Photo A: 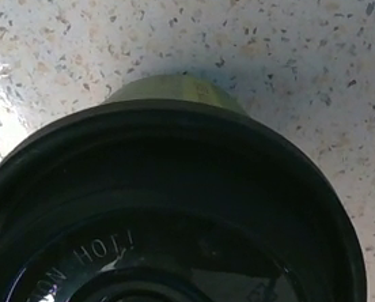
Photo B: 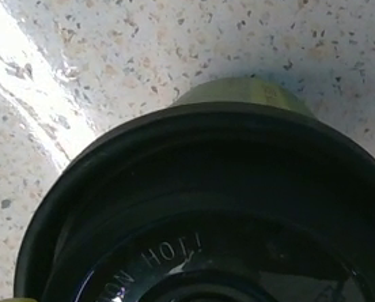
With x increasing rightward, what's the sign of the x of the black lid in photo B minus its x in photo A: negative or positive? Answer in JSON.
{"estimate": "positive"}

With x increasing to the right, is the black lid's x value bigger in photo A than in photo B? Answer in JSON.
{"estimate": "no"}

